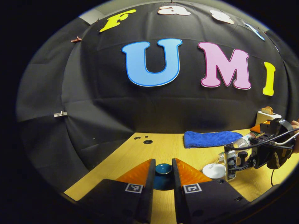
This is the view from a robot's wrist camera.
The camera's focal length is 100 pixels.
am i right that the dark teal lid at pixel column 162, row 169 is further from camera than pixel column 144, row 89
Reply YES or NO.
Answer: NO
Determine whether pixel column 97, row 66 or pixel column 155, row 48 is closer to the camera.
Answer: pixel column 155, row 48
Please compute the straight-line distance between the dark teal lid at pixel column 162, row 169 and the fluffy blue cloth towel at pixel column 211, row 138.
Answer: 50.1 cm
If I'm looking through this camera, how far away is the fluffy blue cloth towel at pixel column 211, row 138?
Answer: 47.6 cm
How far does the camera sit from pixel column 148, row 89?
Answer: 52.1 cm
Tell me how much more distant pixel column 108, row 74 is than pixel column 190, row 81.
Answer: 7.8 cm
How far off is pixel column 184, row 96 from whoever took this picture?
Answer: 49.3 cm
Based on this photo, what's the distance between pixel column 184, row 96 and pixel column 148, row 89?
Answer: 19.7 cm
